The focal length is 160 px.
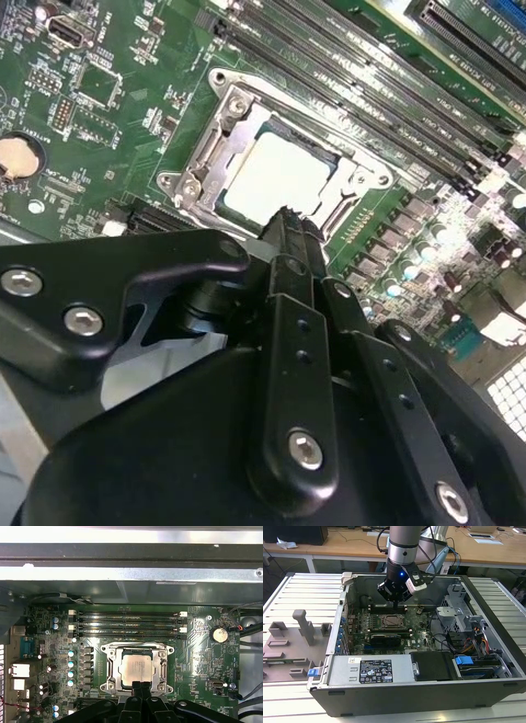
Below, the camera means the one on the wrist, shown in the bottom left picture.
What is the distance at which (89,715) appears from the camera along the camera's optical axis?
0.313 ft

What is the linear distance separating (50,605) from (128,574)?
180 millimetres

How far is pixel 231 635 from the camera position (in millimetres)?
226

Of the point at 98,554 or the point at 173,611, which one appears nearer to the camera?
the point at 98,554

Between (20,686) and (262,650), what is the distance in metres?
0.340

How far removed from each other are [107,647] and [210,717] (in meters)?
0.158

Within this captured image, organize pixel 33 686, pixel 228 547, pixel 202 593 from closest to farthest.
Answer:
pixel 228 547 < pixel 202 593 < pixel 33 686

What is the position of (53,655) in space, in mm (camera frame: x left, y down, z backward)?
(111, 42, -233)

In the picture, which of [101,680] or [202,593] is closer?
[202,593]

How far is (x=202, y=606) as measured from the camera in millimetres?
227

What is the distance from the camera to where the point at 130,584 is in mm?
131

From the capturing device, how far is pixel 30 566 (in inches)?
3.26

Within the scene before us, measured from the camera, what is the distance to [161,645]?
22.6 centimetres

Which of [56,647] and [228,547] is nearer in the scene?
[228,547]

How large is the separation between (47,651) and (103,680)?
0.299 ft

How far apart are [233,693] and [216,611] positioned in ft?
0.380

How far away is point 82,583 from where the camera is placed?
140mm

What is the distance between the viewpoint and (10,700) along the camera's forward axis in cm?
20.7

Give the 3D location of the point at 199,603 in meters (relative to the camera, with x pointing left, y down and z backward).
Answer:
(-0.090, -0.029, -0.212)

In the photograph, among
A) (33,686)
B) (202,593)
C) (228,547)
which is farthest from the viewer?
(33,686)

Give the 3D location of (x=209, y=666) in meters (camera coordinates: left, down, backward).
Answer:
(-0.111, 0.056, -0.226)

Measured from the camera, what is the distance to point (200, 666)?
8.93 inches

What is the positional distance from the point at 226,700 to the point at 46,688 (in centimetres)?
25.5
